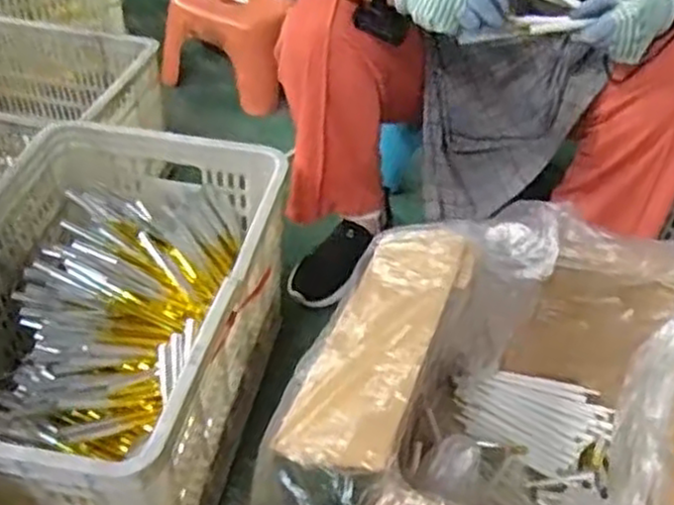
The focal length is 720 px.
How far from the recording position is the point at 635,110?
3.275 ft

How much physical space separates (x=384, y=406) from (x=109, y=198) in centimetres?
58.1

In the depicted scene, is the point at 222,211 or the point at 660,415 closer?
the point at 660,415

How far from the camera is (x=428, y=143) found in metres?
1.169

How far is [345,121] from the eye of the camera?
3.387ft

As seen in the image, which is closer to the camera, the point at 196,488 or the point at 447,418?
the point at 196,488

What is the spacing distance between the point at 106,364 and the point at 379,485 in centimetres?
48.3

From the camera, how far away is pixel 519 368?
1.033 meters

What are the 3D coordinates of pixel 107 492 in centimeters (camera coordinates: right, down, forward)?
(-21.6, 22.6, 65.4)

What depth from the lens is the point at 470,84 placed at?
3.722 ft

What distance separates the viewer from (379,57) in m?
1.002

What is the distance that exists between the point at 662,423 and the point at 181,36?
1.242m

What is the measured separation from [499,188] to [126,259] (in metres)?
0.597

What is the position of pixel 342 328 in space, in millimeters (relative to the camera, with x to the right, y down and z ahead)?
(5, 85, 799)

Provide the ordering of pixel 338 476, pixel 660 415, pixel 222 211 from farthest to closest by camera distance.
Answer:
pixel 222 211
pixel 660 415
pixel 338 476

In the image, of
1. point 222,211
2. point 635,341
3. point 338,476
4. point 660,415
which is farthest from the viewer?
point 222,211

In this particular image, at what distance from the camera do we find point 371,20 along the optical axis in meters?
0.945

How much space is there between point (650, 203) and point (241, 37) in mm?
915

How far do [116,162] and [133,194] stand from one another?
2.10 inches

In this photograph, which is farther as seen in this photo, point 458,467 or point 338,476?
point 458,467

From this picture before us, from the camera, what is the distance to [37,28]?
4.097 feet

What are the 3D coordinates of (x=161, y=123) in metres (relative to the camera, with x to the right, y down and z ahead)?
(-0.340, -0.246, 1.394)

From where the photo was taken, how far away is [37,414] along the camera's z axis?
0.896m
